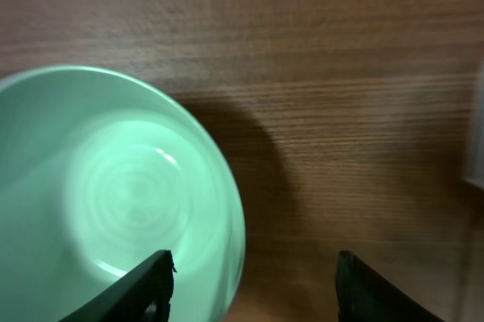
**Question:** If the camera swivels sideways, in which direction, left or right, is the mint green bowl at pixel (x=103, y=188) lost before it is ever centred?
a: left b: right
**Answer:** b

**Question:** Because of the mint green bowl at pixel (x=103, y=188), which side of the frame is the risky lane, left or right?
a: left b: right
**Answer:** a

